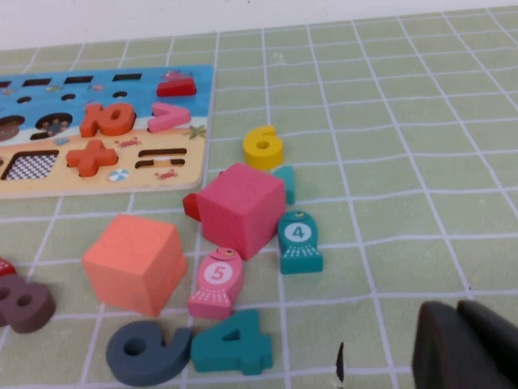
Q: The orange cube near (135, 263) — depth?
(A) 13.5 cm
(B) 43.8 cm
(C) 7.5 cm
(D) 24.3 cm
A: (D) 24.3 cm
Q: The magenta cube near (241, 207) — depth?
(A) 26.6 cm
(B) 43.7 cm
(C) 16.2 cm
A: (A) 26.6 cm
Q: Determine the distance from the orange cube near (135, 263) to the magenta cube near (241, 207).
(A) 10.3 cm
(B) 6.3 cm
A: (B) 6.3 cm
